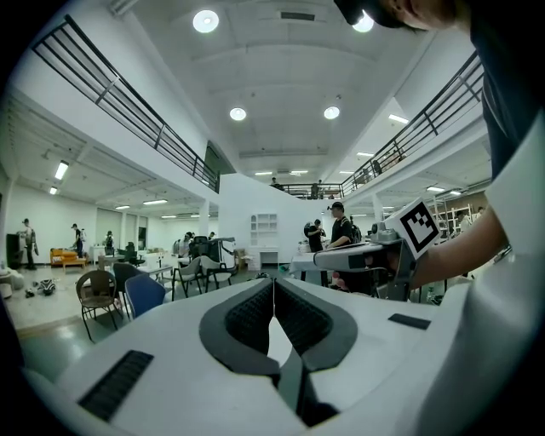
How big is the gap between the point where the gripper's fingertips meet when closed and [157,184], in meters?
4.22

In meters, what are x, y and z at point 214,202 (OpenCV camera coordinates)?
(-2.387, -0.550, 4.939)

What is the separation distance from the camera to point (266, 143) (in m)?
6.84

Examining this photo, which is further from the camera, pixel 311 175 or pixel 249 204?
pixel 311 175

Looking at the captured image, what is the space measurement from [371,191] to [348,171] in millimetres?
5921

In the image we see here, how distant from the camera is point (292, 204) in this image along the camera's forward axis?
17.194 feet

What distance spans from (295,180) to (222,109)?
7.15 metres

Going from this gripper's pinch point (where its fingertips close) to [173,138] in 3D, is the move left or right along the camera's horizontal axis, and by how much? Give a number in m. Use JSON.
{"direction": "left", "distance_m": 2.808}

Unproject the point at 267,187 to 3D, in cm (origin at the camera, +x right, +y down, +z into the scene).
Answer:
(-22.2, -118.3, 534.1)

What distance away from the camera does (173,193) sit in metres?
4.07

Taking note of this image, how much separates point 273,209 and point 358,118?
552.1cm

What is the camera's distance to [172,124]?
265.2 centimetres

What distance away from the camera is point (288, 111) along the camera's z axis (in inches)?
183.81

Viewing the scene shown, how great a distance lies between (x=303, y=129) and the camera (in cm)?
569.1

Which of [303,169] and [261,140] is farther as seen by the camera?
[303,169]

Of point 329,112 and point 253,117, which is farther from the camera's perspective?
point 253,117

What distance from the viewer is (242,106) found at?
4223 millimetres

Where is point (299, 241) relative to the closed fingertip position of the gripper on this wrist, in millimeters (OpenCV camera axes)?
(1026, 960, 4854)

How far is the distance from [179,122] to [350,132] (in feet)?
23.17

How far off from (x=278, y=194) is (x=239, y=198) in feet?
5.28

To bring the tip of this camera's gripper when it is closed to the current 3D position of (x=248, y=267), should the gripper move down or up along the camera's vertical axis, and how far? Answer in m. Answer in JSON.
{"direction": "down", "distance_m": 1.812}

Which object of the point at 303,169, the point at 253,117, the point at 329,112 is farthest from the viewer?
the point at 303,169

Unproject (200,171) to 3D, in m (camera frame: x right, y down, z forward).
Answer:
(-2.643, -1.615, 4.206)

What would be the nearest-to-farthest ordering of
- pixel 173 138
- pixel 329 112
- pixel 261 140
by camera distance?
1. pixel 173 138
2. pixel 329 112
3. pixel 261 140

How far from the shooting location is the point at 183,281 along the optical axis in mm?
1845

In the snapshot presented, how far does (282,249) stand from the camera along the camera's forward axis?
4.86 metres

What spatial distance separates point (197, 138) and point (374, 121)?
7.23 m
